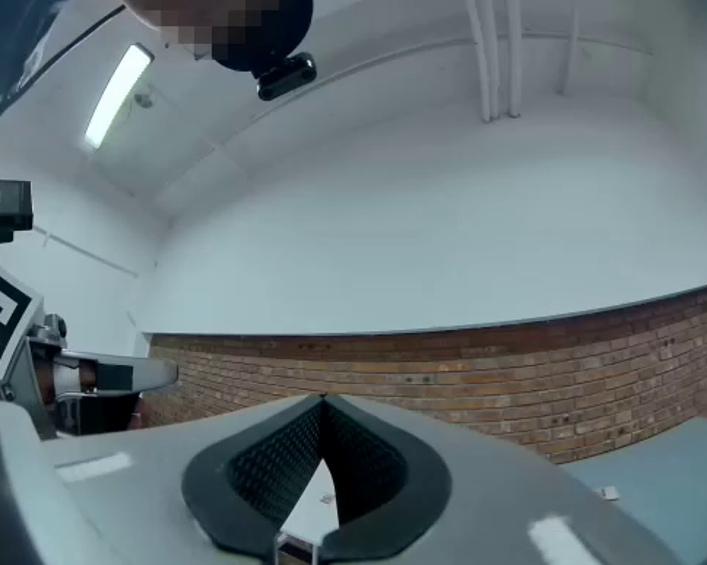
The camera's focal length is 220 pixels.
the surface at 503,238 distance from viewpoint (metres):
0.96
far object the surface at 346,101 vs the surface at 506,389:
surface at 346,101
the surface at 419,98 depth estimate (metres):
1.41
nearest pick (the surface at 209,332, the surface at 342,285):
surface at 342,285
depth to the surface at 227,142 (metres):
1.69
